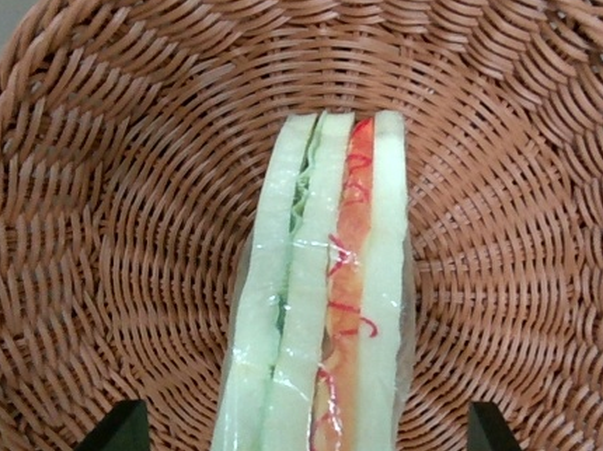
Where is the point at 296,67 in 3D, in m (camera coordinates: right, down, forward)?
(-0.002, -0.064, 0.222)

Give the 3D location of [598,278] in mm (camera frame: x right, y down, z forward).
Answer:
(127, 22, 220)

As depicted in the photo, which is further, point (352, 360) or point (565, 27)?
point (565, 27)

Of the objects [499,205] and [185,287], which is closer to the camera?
[499,205]

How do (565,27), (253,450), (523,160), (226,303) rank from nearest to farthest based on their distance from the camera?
1. (253,450)
2. (565,27)
3. (523,160)
4. (226,303)

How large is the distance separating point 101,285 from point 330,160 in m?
0.132

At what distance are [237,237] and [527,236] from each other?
4.88 inches

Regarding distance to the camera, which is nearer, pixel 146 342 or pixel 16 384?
pixel 16 384

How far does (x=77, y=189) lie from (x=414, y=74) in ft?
0.487

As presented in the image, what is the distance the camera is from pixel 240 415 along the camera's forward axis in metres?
0.149

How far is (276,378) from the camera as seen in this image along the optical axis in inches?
5.97

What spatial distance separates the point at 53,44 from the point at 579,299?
0.760 feet

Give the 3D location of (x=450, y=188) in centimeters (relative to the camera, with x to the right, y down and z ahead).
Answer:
(6.2, -1.5, 22.2)

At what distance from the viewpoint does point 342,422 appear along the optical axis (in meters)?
0.146

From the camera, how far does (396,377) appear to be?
15.5 cm

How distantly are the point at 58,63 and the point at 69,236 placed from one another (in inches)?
3.06

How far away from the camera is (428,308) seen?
23.1 centimetres

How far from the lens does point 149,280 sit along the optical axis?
0.825 ft

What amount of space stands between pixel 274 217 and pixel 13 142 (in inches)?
4.09

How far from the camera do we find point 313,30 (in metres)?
0.220

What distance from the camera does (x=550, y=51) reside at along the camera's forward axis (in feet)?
0.610

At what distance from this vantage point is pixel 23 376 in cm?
23.4

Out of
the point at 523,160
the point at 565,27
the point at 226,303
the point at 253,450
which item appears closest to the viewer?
the point at 253,450
